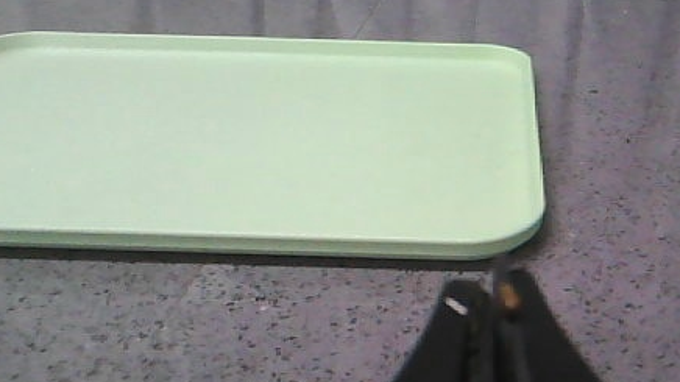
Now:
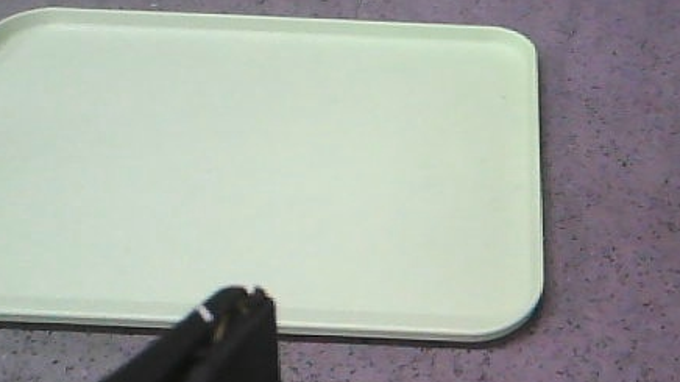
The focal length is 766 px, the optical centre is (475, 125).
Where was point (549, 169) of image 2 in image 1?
[548, 143]
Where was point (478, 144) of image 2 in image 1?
[471, 125]
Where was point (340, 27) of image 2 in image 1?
[331, 49]
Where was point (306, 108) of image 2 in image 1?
[290, 101]
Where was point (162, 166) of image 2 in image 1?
[131, 138]
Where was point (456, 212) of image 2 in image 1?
[447, 170]
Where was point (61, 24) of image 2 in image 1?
[46, 48]
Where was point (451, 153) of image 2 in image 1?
[442, 131]
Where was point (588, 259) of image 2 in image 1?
[594, 205]
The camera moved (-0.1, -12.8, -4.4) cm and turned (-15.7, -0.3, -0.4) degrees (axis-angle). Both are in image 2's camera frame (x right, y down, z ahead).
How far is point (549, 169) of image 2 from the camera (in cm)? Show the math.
Same point in image 1: (548, 143)
Lens distortion: small
Corrected for the turn = (548, 143) rotated by (15.7, 0.3, 0.4) degrees = (555, -71)
Parallax in y = -71 - 169 = -240 px
Pixels from centre = -71 - 125 = -196 px
Depth = (focal length * move down - pixels from centre * move ahead) / parallax = (766 * (-12.8) - (-196) * (-4.4)) / (-240) = (-9804.8 - 862.4) / (-240) = -10667.2 / (-240) = 44.4 cm
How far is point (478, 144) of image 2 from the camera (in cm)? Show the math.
Same point in image 1: (471, 125)
Lens distortion: small
Corrected for the turn = (471, 125) rotated by (15.7, 0.3, 0.4) degrees = (476, -90)
Parallax in y = -90 - 144 = -234 px
Pixels from centre = -90 - 125 = -215 px
Depth = (focal length * move down - pixels from centre * move ahead) / parallax = (766 * (-12.8) - (-215) * (-4.4)) / (-234) = (-9804.8 - 946) / (-234) = -10750.8 / (-234) = 45.9 cm
